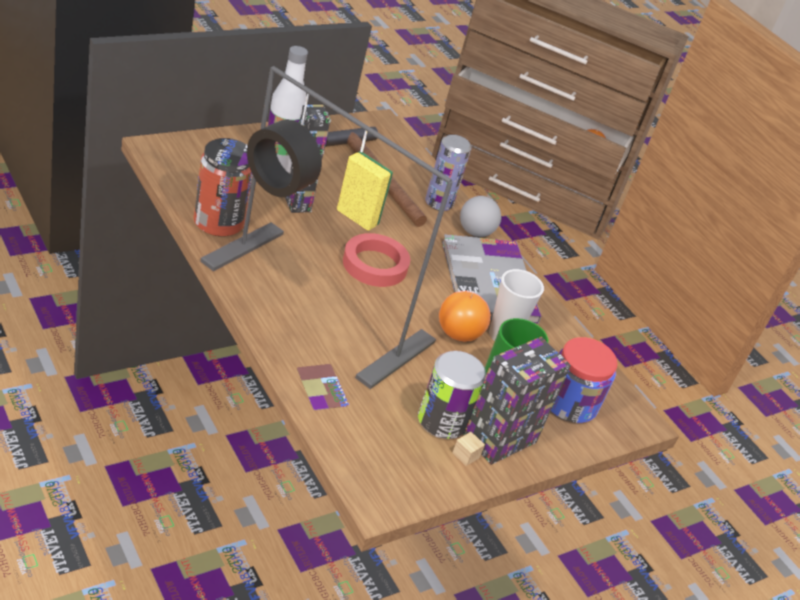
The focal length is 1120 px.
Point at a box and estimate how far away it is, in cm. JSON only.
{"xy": [517, 398], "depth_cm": 149.5}
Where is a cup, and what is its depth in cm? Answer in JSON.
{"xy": [515, 298], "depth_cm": 171.1}
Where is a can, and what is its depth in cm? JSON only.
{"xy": [451, 394], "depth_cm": 153.8}
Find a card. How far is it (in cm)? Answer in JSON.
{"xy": [322, 387], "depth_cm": 162.1}
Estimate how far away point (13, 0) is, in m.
2.677
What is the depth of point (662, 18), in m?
4.799
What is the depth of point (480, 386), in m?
1.543
